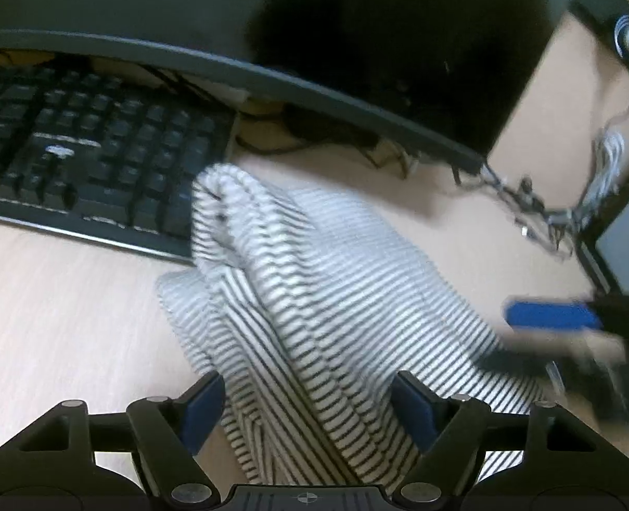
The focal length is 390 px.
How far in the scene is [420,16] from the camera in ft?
0.698

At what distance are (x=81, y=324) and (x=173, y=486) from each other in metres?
0.155

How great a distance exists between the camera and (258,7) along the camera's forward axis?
0.208m

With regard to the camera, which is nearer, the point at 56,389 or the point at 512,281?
the point at 56,389

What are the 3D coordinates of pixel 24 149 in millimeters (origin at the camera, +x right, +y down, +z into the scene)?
(-194, -77, 202)

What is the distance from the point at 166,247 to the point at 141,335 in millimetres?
56

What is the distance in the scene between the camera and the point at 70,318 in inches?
7.03

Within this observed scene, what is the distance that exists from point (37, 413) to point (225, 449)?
0.094m

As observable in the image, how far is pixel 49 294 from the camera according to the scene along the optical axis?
0.182m

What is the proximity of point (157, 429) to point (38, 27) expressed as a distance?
0.284m

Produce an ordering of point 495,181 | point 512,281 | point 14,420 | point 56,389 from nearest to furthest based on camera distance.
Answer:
point 14,420, point 56,389, point 512,281, point 495,181

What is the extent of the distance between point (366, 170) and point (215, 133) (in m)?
0.198

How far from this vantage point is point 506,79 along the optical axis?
0.771 ft

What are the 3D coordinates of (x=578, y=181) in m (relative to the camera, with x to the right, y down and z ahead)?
(0.428, -0.128, 0.522)

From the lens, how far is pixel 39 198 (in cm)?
19.3

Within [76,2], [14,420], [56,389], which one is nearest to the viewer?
[14,420]

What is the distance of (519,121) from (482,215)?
0.512 feet

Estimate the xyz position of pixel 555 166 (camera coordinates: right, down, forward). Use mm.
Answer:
(372, -145, 510)

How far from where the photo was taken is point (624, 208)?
448mm

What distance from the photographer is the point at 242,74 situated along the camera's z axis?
23.6 cm

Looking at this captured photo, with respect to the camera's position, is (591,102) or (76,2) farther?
(591,102)

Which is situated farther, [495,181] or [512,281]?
[495,181]

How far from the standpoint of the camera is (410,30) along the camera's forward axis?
219 millimetres
